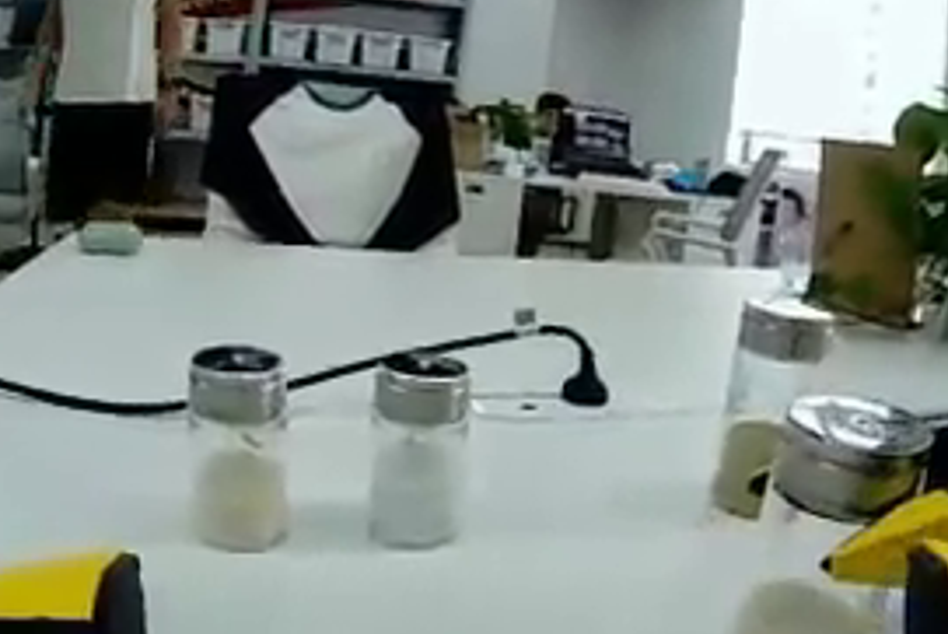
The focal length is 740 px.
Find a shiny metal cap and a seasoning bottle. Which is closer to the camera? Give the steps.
Shiny metal cap: at (851, 457), depth ≈ 20.3 cm
Seasoning bottle: at (418, 488), depth ≈ 32.2 cm
Depths: 20.3 < 32.2
Closer: shiny metal cap
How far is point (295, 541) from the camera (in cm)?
31.5
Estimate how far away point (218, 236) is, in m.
1.082
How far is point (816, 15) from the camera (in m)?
3.530
